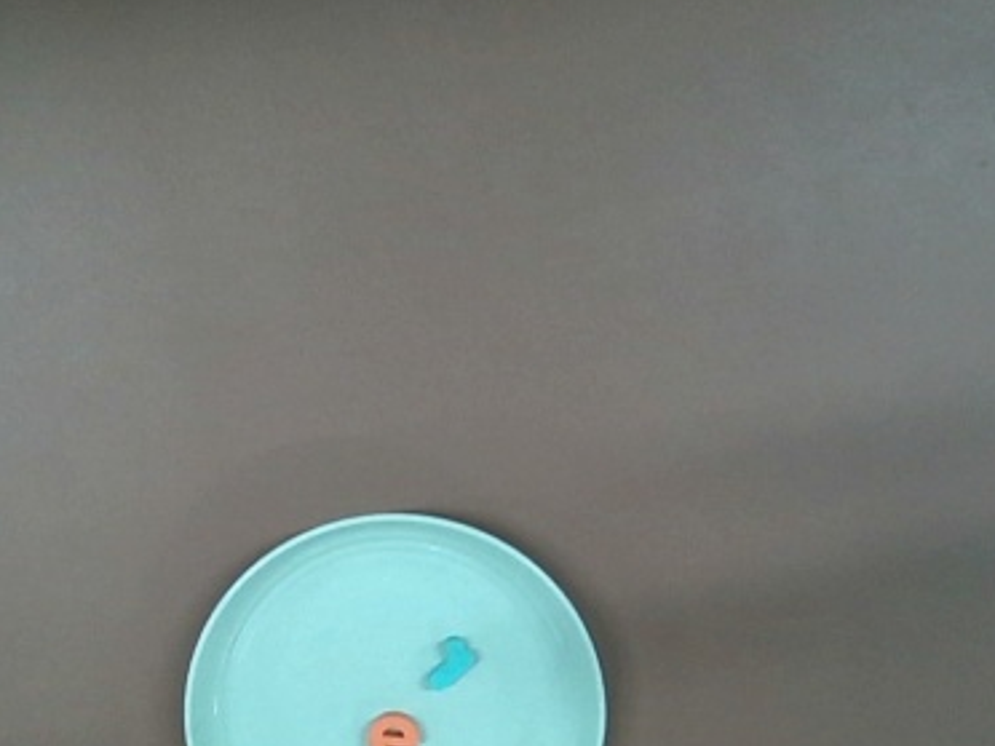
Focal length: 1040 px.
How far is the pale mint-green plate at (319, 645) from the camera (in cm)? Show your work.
Real size ≈ 19.8 cm
Edges: (185, 713), (603, 713)
Size in the image = 603 − 185 = 418 px
Distance = focal length × real size / size in the image = 1040 × 19.8 / 418 = 49.3 cm
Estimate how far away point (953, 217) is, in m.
0.469
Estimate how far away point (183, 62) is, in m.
0.464
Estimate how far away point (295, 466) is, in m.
0.493
